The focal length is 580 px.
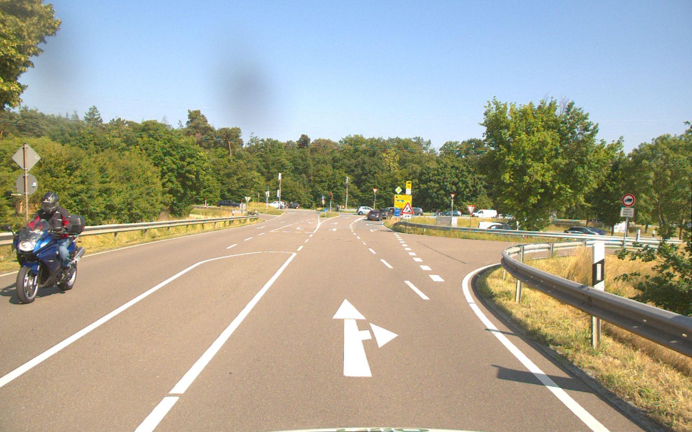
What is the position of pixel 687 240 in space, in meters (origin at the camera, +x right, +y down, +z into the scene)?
(7.46, 0.59, 12.92)

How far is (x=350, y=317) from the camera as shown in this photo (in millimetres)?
8622

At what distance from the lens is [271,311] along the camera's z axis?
357 inches

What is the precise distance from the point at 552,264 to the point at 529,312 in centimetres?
1197

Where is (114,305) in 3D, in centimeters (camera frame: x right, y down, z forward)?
(-373, 140, 916)

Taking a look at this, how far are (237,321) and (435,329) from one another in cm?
274

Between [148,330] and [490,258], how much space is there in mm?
16614

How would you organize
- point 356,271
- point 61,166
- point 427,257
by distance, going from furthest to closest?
point 61,166 > point 427,257 > point 356,271

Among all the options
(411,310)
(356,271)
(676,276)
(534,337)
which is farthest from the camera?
(356,271)

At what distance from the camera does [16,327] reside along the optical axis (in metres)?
7.40

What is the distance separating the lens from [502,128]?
135 ft

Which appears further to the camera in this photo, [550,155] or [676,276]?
[550,155]

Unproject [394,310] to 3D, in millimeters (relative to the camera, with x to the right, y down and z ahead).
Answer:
(681, 1495, 9319)

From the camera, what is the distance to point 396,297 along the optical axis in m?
10.9

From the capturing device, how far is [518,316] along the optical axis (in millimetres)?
9102

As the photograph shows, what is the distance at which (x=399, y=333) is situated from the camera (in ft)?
24.8

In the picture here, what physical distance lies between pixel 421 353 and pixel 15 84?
40.7 feet

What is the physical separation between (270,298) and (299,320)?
217cm

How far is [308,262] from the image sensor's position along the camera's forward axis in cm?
1770

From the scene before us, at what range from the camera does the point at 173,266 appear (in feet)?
50.6

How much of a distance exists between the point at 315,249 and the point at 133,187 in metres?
31.1

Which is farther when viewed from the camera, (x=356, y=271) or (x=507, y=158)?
(x=507, y=158)

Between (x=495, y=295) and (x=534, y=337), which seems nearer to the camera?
(x=534, y=337)
